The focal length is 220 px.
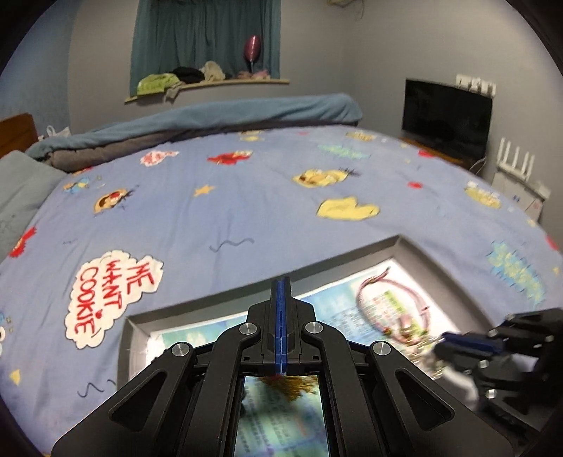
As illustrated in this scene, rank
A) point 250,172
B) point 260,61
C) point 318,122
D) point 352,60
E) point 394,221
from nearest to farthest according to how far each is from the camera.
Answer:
point 394,221, point 250,172, point 318,122, point 352,60, point 260,61

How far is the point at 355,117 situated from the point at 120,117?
6.507 feet

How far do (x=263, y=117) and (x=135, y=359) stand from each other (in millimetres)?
1013

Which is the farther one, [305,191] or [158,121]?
[158,121]

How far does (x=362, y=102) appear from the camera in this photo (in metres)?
1.814

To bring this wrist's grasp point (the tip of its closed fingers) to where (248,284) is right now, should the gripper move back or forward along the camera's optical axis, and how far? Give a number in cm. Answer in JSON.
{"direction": "forward", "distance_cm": 4.7}

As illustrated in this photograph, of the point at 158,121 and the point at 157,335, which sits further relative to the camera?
the point at 158,121

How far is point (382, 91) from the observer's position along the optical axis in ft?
5.025

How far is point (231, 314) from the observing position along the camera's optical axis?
184mm

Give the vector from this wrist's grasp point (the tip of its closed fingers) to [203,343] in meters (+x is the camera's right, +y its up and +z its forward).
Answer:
(-0.067, -0.062, 0.030)

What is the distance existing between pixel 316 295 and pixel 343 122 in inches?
43.07

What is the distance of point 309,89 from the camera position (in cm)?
195.8

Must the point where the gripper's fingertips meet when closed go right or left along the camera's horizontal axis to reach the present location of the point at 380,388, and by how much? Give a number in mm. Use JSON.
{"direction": "right", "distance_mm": 32}

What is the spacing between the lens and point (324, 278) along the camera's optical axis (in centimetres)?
20.6

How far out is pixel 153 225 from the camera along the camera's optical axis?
0.311 metres

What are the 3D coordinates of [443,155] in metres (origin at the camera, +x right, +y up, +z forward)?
(1.039, 0.492, 1.044)

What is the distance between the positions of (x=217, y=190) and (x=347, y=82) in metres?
2.347

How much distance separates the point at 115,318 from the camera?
168mm

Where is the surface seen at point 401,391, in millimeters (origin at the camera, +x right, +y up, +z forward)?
(36, -48, 44)

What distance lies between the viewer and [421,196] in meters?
0.378

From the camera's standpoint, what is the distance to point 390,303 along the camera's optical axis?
18.6 cm

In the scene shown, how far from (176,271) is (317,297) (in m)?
0.162

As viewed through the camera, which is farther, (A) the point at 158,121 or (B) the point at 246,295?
(A) the point at 158,121

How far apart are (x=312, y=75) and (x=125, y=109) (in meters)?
1.935

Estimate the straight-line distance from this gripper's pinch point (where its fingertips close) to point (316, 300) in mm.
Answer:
81

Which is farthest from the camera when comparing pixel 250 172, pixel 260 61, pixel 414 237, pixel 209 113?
pixel 260 61

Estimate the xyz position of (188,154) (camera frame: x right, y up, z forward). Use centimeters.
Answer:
(-30.9, 26.0, 64.1)
